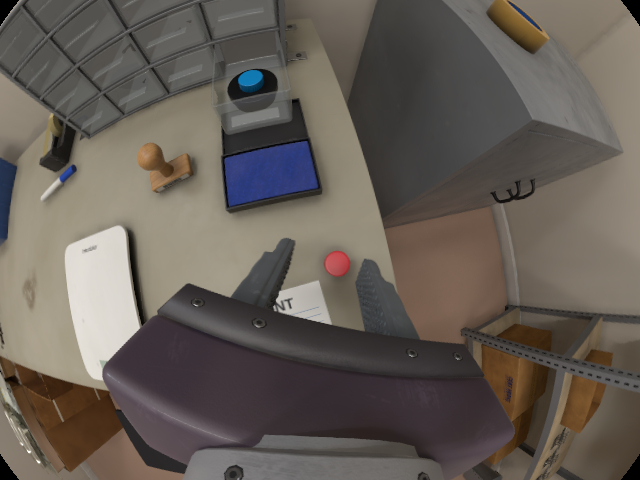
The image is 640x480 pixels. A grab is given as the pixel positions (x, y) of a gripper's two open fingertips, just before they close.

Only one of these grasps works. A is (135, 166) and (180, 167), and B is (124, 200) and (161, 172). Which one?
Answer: A

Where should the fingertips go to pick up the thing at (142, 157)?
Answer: [[137, 178], [180, 146]]

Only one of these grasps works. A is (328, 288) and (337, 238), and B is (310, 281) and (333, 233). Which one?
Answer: A

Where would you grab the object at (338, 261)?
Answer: [[334, 243], [339, 285]]

